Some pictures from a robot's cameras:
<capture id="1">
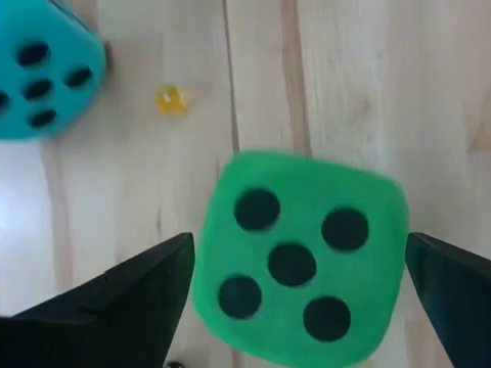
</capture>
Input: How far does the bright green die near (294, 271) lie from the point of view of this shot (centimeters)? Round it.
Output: Maybe 11 centimeters.
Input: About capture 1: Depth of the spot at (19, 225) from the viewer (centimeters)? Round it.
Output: Around 23 centimeters.
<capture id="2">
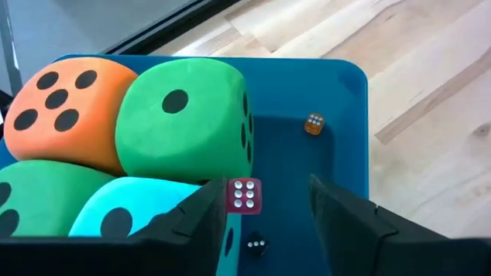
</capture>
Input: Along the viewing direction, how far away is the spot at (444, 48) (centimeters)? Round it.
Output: I'd estimate 23 centimeters.
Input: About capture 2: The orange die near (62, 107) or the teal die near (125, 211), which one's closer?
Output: The teal die sits closer.
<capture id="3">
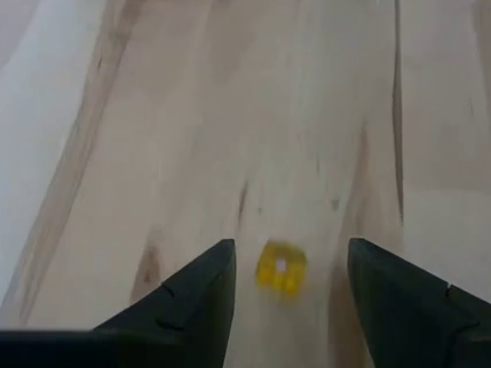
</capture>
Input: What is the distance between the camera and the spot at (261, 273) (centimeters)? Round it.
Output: 12 centimeters or so.
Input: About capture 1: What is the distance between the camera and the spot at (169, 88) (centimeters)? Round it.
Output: Approximately 20 centimeters.
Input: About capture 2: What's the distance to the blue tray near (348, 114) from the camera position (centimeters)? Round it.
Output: Somewhere near 19 centimeters.
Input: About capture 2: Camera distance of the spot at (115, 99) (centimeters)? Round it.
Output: Around 17 centimeters.
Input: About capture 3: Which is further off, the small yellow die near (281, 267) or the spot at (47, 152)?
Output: The farther one is the spot at (47, 152).
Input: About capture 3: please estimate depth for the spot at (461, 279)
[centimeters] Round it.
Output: Around 11 centimeters.
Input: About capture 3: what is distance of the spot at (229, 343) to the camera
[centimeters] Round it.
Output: I'd say 11 centimeters.
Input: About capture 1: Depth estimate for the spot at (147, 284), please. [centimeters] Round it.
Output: 8 centimeters from the camera.
